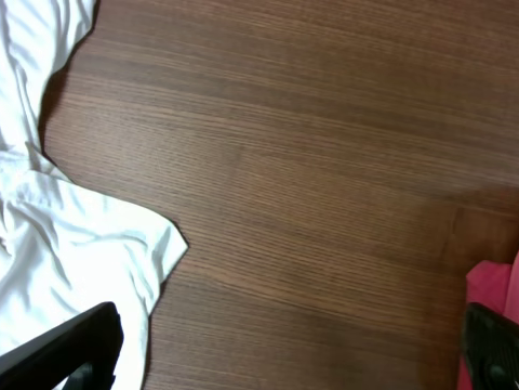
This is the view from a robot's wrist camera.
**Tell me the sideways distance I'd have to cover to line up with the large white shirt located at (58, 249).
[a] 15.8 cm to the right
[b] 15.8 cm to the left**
[b] 15.8 cm to the left

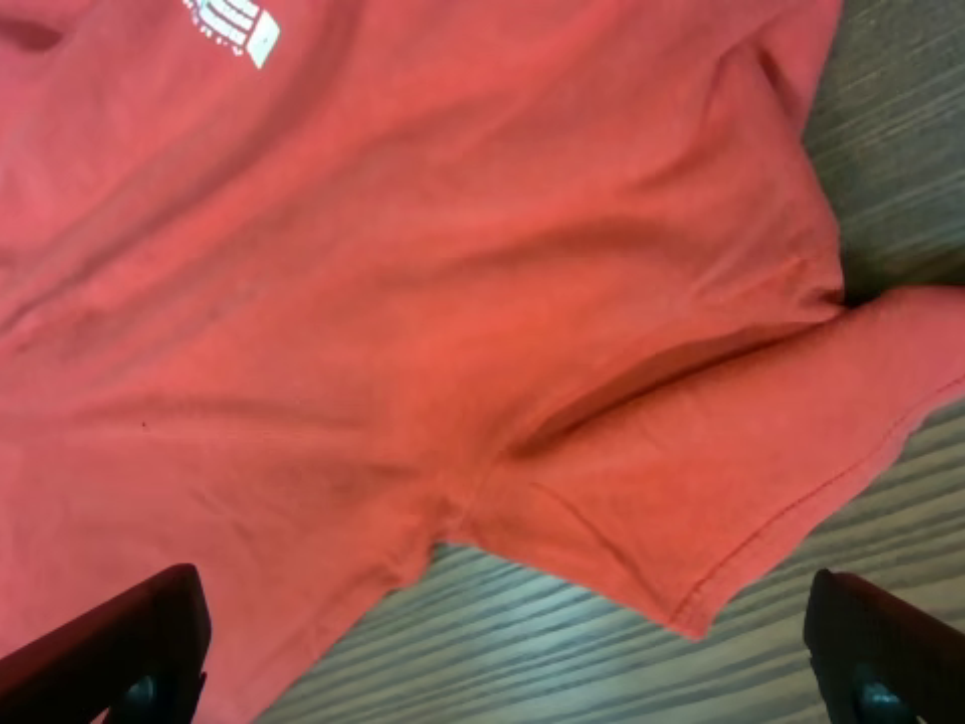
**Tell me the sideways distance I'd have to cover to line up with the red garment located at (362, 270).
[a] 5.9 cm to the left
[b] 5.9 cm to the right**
[a] 5.9 cm to the left

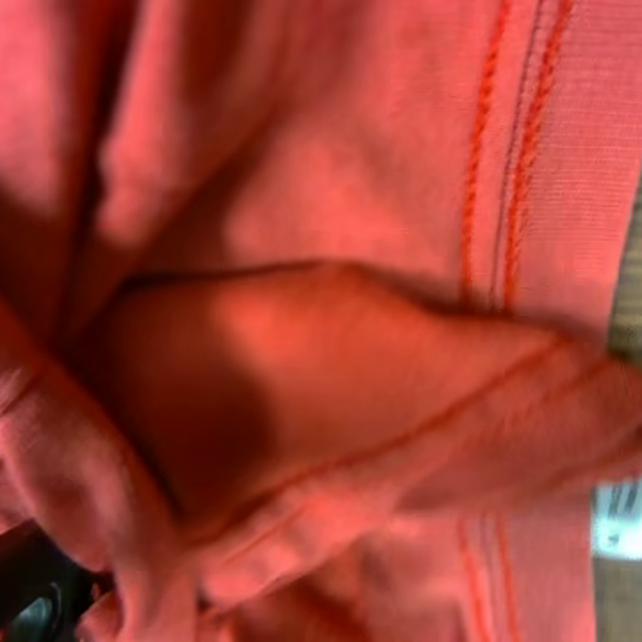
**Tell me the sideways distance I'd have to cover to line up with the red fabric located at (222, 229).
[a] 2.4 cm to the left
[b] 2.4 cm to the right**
[a] 2.4 cm to the left

